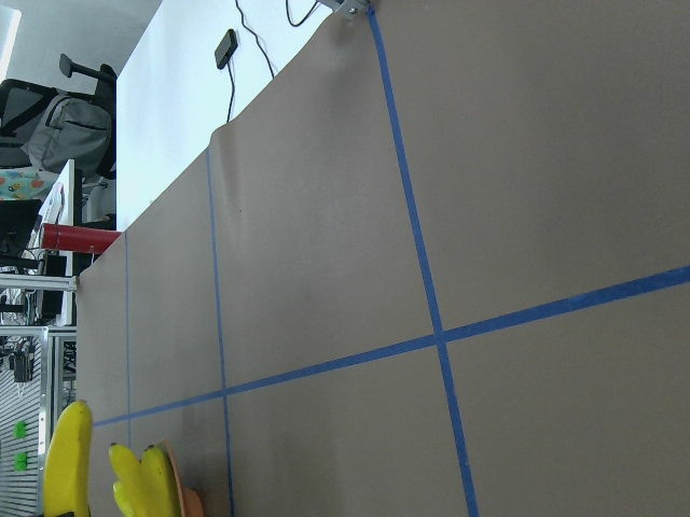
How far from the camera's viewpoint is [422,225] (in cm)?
43.1

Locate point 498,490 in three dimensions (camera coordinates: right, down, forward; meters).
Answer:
(0.109, 0.167, 0.354)

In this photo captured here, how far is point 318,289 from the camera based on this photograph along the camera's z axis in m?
0.524

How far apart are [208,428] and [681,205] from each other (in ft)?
1.925

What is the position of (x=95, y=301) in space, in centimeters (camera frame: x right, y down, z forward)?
(-53.3, 9.4, 106.0)

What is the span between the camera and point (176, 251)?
789mm

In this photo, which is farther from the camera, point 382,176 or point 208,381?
point 208,381

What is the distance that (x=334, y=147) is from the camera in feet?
1.737

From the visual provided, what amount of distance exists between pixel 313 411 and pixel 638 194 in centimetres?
35.4

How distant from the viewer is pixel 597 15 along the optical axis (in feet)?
1.111

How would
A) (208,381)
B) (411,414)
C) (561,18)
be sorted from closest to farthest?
(561,18)
(411,414)
(208,381)

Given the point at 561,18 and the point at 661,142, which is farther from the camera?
the point at 561,18

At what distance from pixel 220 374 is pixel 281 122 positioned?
0.332 m

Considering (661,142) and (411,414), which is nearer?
(661,142)

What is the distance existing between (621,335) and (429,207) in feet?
0.592

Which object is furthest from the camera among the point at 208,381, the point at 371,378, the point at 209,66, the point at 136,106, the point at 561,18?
the point at 136,106

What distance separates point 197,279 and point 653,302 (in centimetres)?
58.7

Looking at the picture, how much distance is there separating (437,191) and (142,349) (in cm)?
63.2

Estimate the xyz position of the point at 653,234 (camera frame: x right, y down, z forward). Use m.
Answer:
(0.186, -0.014, 0.300)

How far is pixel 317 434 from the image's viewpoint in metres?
0.501

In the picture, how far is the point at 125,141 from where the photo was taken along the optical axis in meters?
1.334

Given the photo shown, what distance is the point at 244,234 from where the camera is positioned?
64.5 centimetres

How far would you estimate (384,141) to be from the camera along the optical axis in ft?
1.562
